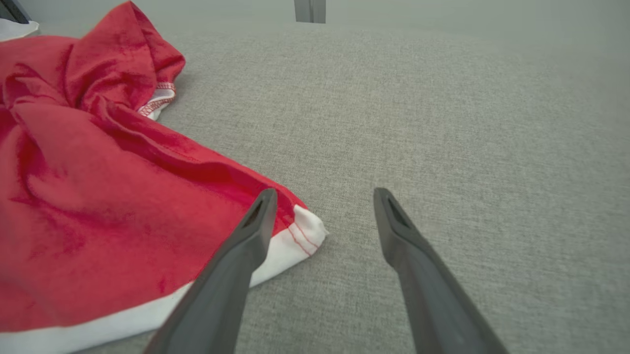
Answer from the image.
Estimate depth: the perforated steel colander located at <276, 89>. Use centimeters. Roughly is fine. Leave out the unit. Perforated steel colander not found.
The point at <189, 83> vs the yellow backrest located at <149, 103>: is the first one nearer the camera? No yellow backrest visible.
